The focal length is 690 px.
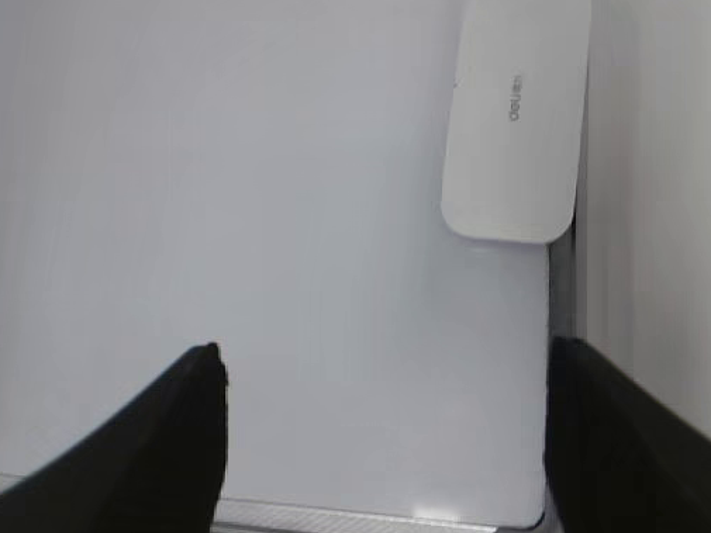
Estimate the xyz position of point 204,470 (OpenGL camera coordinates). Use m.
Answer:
(-0.023, -0.031, -0.108)

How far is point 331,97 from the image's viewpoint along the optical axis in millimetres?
379

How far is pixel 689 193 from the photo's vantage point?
335mm

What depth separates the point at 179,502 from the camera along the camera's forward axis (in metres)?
0.098

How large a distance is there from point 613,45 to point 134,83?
0.879ft

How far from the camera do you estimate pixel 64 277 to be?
39.1 centimetres

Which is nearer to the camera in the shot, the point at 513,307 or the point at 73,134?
the point at 513,307

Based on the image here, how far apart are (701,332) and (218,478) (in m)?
0.277

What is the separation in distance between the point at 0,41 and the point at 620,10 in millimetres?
363

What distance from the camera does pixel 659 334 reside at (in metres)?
0.326

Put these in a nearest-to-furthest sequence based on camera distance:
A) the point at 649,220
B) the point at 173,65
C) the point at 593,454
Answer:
1. the point at 593,454
2. the point at 649,220
3. the point at 173,65

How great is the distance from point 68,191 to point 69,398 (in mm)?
115

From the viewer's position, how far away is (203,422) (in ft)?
0.348

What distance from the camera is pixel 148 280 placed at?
38.0cm

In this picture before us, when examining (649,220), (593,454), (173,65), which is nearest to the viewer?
(593,454)

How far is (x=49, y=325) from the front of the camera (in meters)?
0.387

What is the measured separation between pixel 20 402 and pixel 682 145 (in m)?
0.369

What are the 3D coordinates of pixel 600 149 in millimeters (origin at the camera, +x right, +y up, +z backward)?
(125, 60, -347)

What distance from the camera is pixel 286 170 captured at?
0.376m

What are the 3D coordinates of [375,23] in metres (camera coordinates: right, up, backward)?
(0.011, 0.136, -0.382)

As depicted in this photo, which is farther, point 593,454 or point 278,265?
point 278,265

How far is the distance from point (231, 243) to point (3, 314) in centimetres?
13.4
